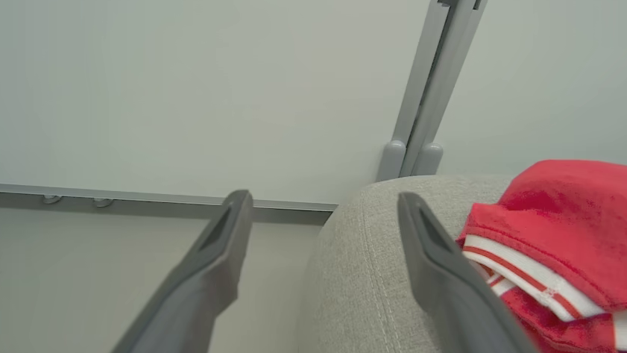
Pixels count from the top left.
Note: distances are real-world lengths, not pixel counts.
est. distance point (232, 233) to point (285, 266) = 0.621 metres
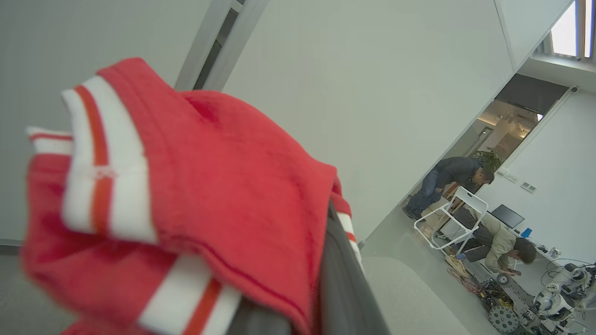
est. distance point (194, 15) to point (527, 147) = 3.954 metres
